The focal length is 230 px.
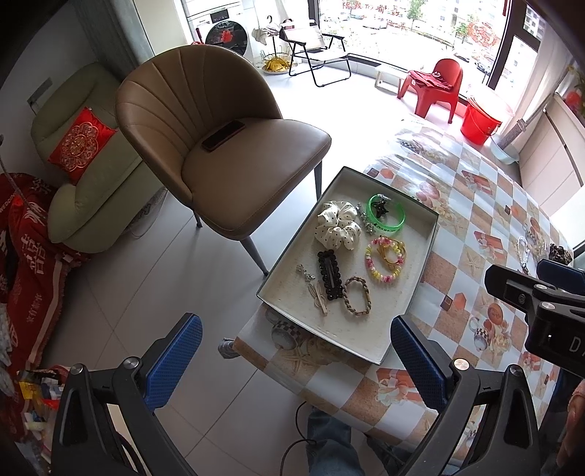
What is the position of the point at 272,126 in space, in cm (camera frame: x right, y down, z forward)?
(-7.9, -44.2, 71.6)

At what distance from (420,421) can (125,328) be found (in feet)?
4.255

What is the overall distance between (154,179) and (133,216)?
0.236 m

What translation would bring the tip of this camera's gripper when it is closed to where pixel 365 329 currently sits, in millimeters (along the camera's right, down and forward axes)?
(111, 88, 195)

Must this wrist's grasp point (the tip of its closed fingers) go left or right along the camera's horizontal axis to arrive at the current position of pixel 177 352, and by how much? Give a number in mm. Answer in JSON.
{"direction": "left", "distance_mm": 51}

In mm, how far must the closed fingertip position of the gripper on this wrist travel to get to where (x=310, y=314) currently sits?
222

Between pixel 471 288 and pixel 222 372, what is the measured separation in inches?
36.08

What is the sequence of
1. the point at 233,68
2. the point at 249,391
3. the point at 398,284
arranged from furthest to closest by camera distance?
1. the point at 249,391
2. the point at 233,68
3. the point at 398,284

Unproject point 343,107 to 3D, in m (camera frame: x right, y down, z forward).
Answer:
(0.372, -1.085, 1.442)

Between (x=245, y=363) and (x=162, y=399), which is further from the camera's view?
(x=245, y=363)

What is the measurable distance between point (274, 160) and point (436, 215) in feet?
1.574

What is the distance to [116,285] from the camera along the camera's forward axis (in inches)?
39.33

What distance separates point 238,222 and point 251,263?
0.450m

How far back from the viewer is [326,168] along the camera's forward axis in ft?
3.949

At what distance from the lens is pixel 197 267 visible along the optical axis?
3.311 feet

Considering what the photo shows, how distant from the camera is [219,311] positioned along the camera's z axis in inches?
36.36

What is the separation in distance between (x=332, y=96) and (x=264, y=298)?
71.45 inches

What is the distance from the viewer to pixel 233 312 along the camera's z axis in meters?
0.919

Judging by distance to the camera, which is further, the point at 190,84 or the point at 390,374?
the point at 190,84

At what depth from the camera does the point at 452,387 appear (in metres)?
0.056

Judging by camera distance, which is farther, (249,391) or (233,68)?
(249,391)

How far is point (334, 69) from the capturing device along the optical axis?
5.758 ft

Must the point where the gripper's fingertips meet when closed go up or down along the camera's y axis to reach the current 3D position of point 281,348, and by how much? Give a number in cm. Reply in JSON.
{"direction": "down", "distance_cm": 11.5}

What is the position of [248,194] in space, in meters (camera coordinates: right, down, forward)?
(-0.128, -0.154, 0.598)

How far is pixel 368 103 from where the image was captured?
1.459m

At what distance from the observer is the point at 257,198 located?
0.591 m

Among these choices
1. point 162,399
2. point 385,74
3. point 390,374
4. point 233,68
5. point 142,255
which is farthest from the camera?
point 385,74
